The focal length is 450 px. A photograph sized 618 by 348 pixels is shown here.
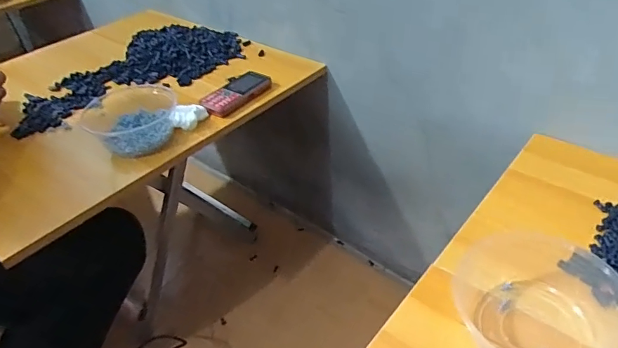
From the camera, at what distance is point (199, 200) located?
120.8 cm

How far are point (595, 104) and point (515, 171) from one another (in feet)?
0.508

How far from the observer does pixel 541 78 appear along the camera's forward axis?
2.046ft

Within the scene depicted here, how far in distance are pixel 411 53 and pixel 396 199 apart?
30.1cm

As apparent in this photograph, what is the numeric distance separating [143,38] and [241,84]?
341mm

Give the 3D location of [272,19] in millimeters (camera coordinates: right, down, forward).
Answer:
(-71, -303, 888)

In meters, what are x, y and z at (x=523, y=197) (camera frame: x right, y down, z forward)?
(0.258, 0.028, 0.532)

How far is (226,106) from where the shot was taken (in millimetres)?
740

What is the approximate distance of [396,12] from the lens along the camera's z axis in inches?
27.65

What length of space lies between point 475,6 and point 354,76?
25.5 centimetres

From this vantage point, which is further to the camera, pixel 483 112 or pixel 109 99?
pixel 109 99

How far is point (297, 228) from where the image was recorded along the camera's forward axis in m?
1.155

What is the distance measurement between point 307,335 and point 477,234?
0.585 meters

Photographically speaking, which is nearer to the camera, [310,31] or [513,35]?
[513,35]

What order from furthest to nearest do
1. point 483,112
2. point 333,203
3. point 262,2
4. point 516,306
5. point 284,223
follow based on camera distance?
point 284,223 > point 333,203 > point 262,2 > point 483,112 > point 516,306

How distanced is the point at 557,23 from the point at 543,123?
138mm

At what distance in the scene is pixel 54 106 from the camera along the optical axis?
33.29 inches

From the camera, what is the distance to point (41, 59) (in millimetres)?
997

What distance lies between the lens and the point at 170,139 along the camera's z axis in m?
0.700

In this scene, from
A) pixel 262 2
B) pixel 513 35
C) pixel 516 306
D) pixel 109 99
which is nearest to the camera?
pixel 516 306

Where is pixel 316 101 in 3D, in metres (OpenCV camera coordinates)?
(0.018, -0.171, 1.063)

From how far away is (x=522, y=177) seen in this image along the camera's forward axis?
1.835ft

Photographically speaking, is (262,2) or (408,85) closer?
(408,85)
